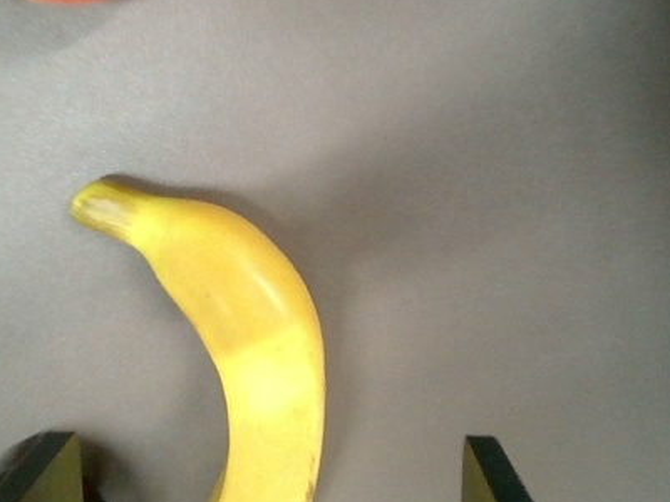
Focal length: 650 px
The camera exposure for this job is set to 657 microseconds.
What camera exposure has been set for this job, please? 657 microseconds
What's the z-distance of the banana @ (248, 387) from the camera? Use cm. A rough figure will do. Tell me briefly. Maybe 21 cm.
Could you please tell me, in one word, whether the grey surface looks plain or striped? Plain
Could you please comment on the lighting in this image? The light is uneven, with a bright patch on the lower part of the fruit and soft shadows around it.
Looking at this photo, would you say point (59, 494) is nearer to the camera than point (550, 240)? Yep.
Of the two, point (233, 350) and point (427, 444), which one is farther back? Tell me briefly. That would be point (427, 444).
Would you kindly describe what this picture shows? A curved yellow banana lies on a grey surface, with the tips of two gripper fingers at the bottom and a bit of something reddish-orange at the top left edge.
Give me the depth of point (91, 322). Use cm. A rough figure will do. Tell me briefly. It's roughly 24 cm from the lens.
